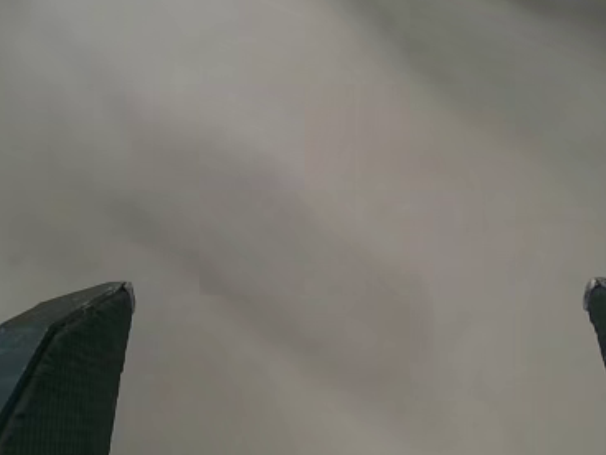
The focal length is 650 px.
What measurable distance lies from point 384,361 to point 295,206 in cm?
5.0

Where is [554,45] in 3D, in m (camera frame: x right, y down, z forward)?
(0.081, -0.058, 0.212)

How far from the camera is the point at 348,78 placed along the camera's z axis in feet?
0.661

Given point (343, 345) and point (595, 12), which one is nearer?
point (343, 345)

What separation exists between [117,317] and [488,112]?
0.476ft

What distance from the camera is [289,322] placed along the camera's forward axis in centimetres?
17.5

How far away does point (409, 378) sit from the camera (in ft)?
0.569

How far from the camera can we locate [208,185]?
186 millimetres

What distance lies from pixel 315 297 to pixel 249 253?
0.022m

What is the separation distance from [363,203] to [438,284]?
3.2 cm

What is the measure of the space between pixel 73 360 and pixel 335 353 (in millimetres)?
106

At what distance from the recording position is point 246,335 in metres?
0.172

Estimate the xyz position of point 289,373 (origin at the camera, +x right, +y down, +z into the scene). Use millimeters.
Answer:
(-4, 39, 170)

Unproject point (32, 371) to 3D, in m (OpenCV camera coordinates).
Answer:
(-0.028, 0.015, 0.067)

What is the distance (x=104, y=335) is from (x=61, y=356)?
0.015 meters

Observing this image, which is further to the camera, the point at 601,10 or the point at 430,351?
the point at 601,10

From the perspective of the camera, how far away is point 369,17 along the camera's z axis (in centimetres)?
20.9

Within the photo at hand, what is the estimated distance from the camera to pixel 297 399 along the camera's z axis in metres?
0.168

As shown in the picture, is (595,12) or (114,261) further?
(595,12)

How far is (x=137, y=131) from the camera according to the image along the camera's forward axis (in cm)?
18.9

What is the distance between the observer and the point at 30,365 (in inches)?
2.66
